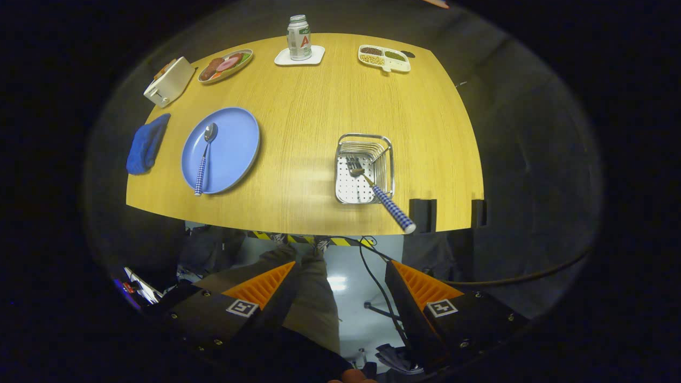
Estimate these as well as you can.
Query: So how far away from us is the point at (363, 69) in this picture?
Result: 0.357 meters
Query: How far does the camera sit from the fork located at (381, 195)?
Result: 0.199 meters
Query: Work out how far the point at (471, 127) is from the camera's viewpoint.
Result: 0.353 meters
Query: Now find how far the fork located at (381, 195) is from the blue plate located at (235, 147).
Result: 0.299 meters
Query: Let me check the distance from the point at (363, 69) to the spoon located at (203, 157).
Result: 0.449 meters
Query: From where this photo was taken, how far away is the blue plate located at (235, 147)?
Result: 0.302 meters
